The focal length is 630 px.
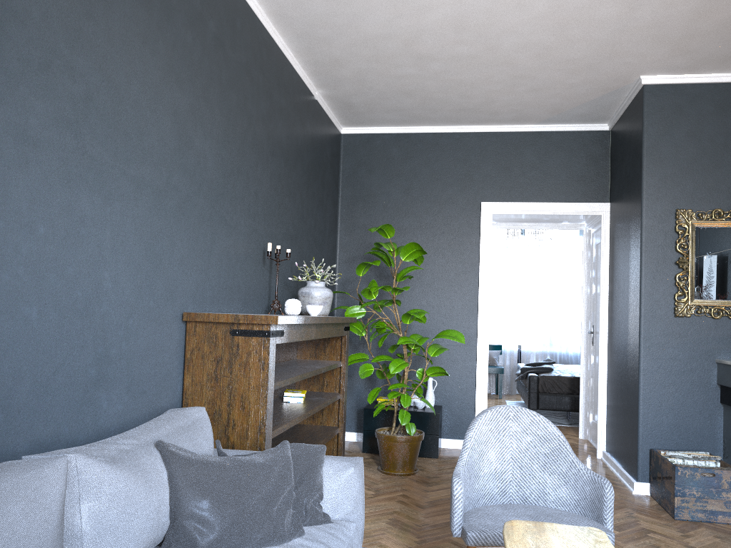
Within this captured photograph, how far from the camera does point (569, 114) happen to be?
18.1 ft

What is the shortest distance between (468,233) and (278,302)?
2609 millimetres

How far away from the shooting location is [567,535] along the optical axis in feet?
6.25

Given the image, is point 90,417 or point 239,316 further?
point 239,316

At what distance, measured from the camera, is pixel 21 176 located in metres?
1.87

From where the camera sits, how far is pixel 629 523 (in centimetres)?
379

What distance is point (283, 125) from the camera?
171 inches

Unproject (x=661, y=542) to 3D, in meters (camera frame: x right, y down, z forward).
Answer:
(1.62, 1.42, 3.47)

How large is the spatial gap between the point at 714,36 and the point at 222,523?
399cm

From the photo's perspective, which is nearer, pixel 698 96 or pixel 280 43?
pixel 280 43

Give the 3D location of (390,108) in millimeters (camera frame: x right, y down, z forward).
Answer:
(215, -1534, 5537)

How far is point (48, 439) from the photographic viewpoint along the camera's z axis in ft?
6.63

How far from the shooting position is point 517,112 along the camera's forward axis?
5505mm

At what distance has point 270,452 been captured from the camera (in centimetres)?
231

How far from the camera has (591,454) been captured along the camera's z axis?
5.74 meters

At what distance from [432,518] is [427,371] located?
1.25 m

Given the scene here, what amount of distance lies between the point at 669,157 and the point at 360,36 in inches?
93.8

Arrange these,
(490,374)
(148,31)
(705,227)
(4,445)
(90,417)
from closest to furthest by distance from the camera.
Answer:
(4,445), (90,417), (148,31), (705,227), (490,374)

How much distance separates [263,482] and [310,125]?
3544 mm

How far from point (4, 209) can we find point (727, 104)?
465 cm

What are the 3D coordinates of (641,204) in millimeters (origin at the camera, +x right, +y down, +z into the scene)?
(2003, -579, 4596)

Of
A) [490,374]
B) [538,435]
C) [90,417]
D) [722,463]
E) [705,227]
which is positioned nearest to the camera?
[90,417]

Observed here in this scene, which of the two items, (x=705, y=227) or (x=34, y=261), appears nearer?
(x=34, y=261)
